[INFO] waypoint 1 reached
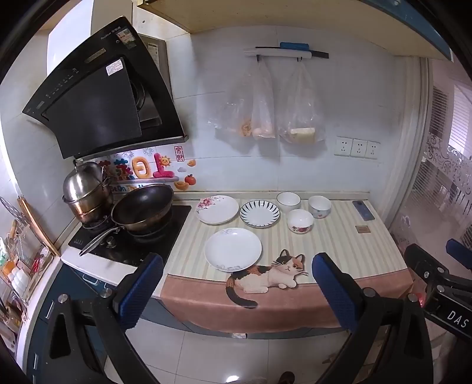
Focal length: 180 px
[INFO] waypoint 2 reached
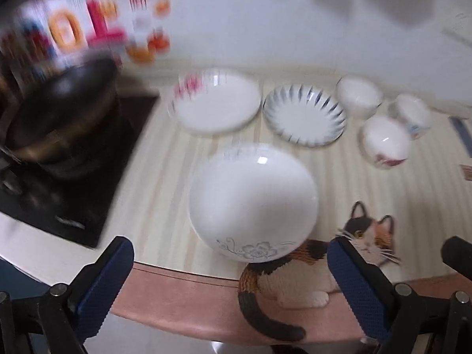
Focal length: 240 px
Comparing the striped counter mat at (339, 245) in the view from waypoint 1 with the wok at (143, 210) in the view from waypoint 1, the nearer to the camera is the striped counter mat.
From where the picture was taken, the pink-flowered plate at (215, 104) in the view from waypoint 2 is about 55.7 cm away.
